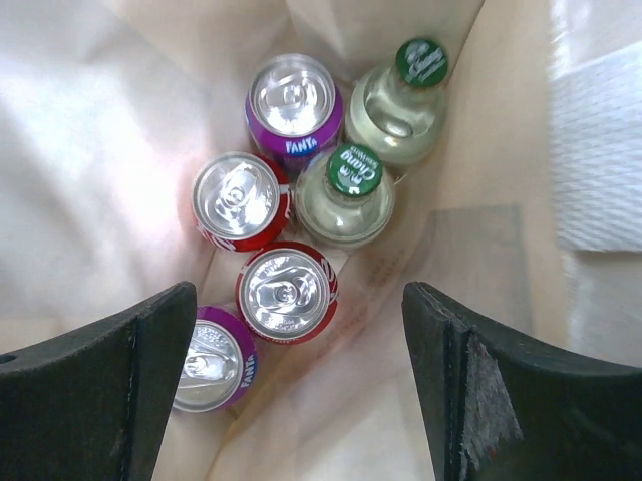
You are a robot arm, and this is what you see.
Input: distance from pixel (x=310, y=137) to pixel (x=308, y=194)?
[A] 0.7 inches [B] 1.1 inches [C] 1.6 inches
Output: [C]
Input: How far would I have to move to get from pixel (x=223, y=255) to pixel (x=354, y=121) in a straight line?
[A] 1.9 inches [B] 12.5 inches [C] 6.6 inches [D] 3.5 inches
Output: [C]
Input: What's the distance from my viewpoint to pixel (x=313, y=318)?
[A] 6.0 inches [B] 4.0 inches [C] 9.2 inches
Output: [C]
